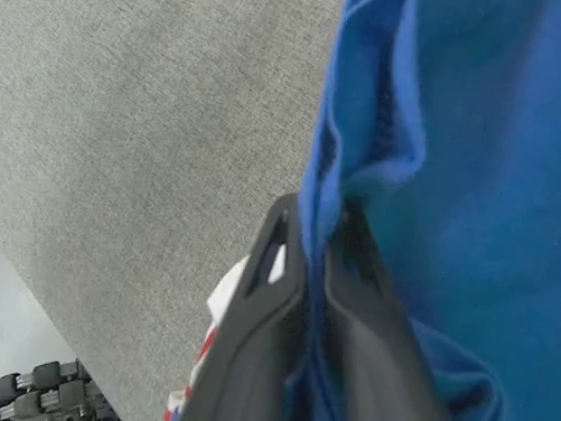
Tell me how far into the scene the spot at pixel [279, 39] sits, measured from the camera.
Its depth is about 8.1 inches.
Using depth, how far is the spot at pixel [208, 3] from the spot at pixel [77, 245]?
My estimate is 4.6 inches.
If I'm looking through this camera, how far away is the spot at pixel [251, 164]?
Looks like 8.1 inches.
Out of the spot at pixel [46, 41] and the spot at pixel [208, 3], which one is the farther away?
Probably the spot at pixel [46, 41].
